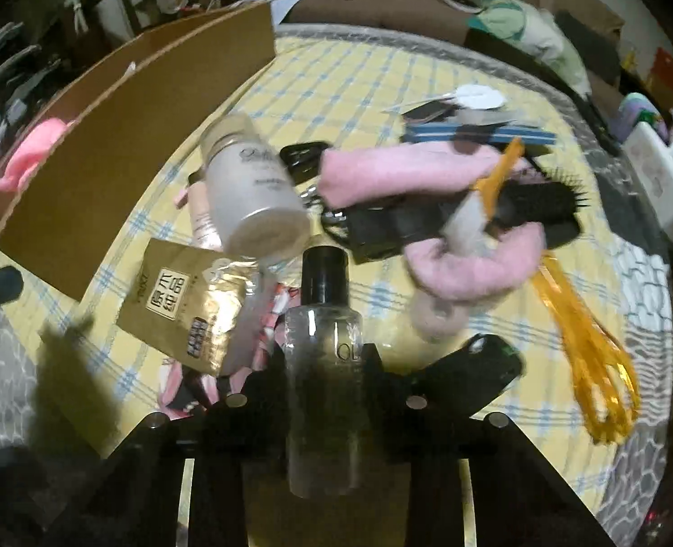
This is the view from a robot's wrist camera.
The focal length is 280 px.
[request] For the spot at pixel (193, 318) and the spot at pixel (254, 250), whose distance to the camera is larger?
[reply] spot at pixel (254, 250)
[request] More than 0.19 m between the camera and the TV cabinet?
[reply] TV cabinet not found
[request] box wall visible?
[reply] yes
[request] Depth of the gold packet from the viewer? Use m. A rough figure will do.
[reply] 0.11
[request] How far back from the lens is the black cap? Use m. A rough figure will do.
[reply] 0.11
